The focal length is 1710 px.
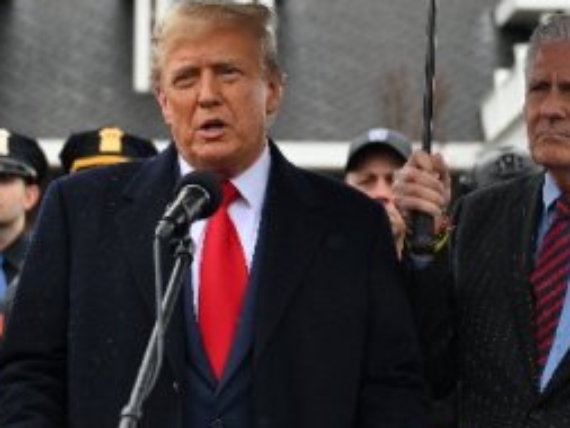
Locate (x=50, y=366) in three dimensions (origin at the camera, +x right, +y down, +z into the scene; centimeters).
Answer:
(-58, 38, 420)

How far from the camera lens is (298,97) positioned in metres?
20.8

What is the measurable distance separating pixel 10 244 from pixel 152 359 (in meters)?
5.45

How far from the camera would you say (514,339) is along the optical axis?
4707mm

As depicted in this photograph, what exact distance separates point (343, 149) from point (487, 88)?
241 cm

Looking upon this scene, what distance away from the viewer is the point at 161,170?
432 centimetres

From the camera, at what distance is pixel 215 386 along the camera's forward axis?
407 cm

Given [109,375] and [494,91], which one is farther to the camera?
[494,91]

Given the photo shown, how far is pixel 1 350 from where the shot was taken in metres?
4.25

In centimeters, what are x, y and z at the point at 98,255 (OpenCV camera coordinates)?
(-46, 10, 419)

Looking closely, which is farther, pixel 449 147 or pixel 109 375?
pixel 449 147

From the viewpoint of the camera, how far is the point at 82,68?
2072 centimetres

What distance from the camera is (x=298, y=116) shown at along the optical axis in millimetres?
20569

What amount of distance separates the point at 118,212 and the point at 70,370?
1.34 feet

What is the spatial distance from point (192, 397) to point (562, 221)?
133 cm

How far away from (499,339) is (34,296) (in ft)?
4.29

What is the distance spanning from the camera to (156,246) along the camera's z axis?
11.6 ft

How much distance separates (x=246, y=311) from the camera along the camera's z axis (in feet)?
13.6

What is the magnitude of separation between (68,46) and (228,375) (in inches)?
683

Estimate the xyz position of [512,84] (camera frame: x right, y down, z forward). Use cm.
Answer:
(245, -141, 1877)
